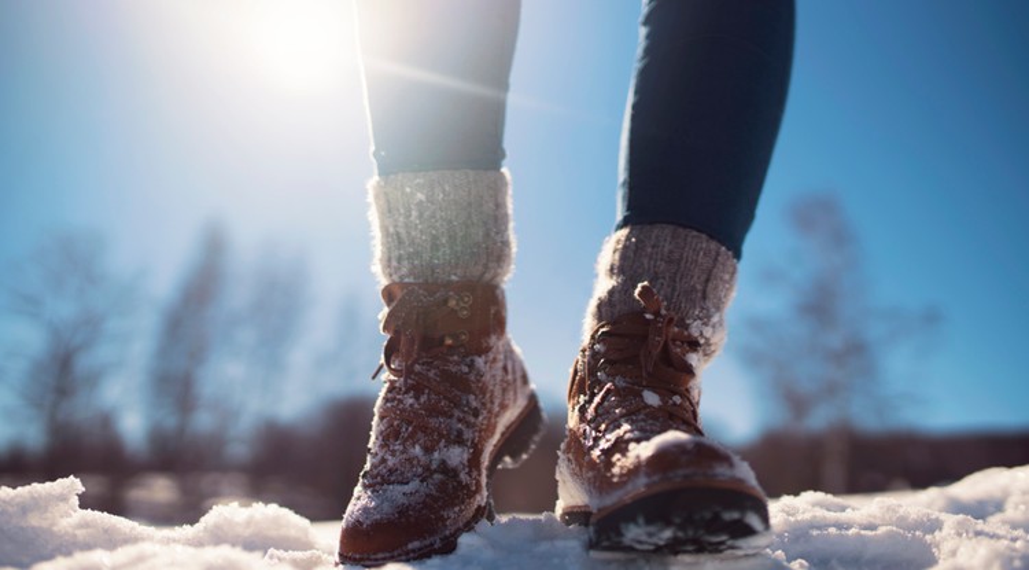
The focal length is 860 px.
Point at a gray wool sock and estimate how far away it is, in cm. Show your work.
Position in the image: (668, 275)
Opposite edges: (597, 265), (734, 291)
Size in the image = sqrt((734 - 597)^2 + (291 - 265)^2) = 139 px
Real size: about 10.6 cm
Distance = focal length * real size / size in the image = 860 * 10.6 / 139 = 65.6 cm
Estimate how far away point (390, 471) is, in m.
0.647
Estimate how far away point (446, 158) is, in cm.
72.7
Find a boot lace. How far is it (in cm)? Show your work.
Position in the image: (644, 370)
Opposite edges: (642, 283), (644, 436)
Size in the image = sqrt((644 - 642)^2 + (436 - 283)^2) = 153 px
Real size: about 11.0 cm
Distance = focal length * real size / size in the image = 860 * 11.0 / 153 = 61.8 cm
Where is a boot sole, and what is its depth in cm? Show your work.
Position in the image: (679, 522)
Opposite edges: (561, 519), (767, 519)
Size in the image = 767 - 561 = 206 px
Real size: about 12.1 cm
Distance = focal length * real size / size in the image = 860 * 12.1 / 206 = 50.5 cm
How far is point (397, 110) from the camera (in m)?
0.732
